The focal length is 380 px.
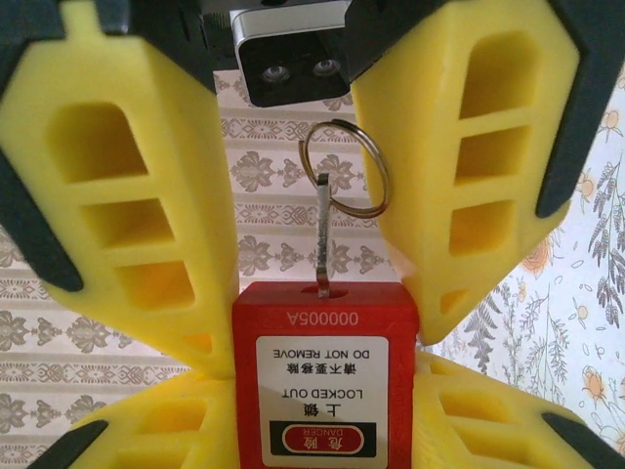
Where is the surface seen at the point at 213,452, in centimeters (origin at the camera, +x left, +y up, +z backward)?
(1.6, -3.4, -5.9)

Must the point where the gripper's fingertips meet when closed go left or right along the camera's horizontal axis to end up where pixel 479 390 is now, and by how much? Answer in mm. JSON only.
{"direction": "right", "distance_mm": 29}

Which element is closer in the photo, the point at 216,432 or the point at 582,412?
the point at 216,432

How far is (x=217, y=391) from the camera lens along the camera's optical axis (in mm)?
74

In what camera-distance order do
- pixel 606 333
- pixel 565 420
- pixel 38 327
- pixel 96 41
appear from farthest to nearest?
1. pixel 38 327
2. pixel 606 333
3. pixel 565 420
4. pixel 96 41

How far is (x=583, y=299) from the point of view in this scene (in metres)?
0.272

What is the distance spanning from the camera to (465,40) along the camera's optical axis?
4.5 centimetres

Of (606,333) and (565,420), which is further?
(606,333)

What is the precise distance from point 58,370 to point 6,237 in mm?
241

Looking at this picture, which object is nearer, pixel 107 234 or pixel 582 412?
pixel 107 234

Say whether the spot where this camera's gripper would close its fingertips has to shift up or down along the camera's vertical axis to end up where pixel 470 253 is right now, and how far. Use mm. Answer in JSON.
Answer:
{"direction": "up", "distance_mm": 31}

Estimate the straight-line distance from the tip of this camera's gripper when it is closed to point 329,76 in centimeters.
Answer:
11.1

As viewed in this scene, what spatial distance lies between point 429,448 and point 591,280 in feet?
0.885

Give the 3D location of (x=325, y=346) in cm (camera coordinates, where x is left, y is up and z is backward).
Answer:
(-0.2, -2.2, -7.5)

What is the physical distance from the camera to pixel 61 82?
0.128 ft

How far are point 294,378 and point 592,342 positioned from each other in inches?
10.80

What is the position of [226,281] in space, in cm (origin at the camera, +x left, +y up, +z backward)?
(1.6, -0.8, -6.7)

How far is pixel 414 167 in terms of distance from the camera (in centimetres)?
6.1

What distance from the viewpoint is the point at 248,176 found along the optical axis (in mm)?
641

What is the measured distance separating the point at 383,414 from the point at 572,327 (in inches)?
10.80

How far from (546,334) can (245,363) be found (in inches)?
12.47

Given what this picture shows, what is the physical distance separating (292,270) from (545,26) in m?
0.613

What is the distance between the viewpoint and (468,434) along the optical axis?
5.9 centimetres

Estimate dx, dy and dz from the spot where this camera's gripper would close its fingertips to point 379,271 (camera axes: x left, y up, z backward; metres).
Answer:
(-0.107, -0.027, -0.557)

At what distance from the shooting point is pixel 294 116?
639 millimetres

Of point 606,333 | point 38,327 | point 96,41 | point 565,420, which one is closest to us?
point 96,41

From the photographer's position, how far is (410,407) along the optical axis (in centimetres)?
7.2
